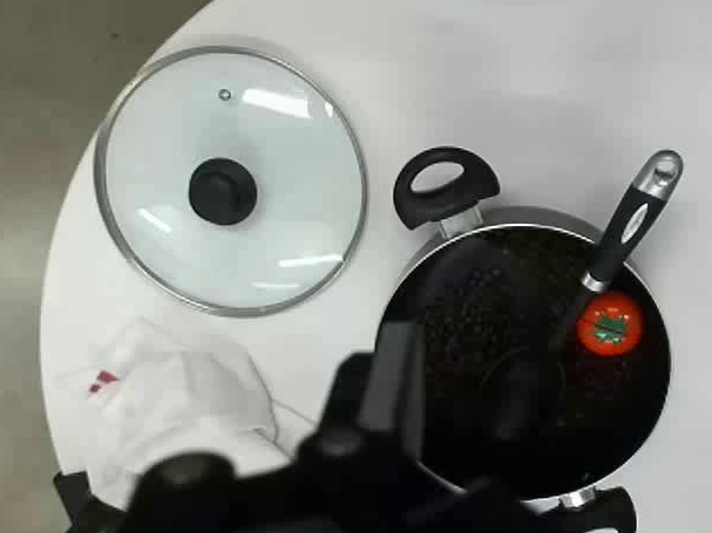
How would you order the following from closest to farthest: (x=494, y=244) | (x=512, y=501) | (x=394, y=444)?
(x=512, y=501) < (x=394, y=444) < (x=494, y=244)

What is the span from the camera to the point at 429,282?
0.737 m

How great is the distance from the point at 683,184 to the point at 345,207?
308mm

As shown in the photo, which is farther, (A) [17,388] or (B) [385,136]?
(A) [17,388]

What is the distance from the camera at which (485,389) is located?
2.465 ft

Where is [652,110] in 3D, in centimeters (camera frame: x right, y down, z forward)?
(25.8, -13.7, 71.9)

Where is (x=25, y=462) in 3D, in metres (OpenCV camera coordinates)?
(-0.669, 0.403, 1.903)

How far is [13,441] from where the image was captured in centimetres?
189.2

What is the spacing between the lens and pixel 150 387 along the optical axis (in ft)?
2.839

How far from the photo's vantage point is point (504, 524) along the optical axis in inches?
3.58

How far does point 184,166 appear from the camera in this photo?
32.13 inches

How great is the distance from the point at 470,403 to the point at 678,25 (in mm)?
374

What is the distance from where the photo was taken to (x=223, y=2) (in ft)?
2.514

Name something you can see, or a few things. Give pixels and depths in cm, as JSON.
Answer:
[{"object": "black spoon", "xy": [630, 233], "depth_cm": 55.6}]

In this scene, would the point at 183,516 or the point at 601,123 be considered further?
the point at 601,123

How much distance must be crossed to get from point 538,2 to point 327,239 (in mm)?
287

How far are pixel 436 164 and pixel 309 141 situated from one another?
15.1 cm

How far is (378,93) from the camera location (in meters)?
0.769
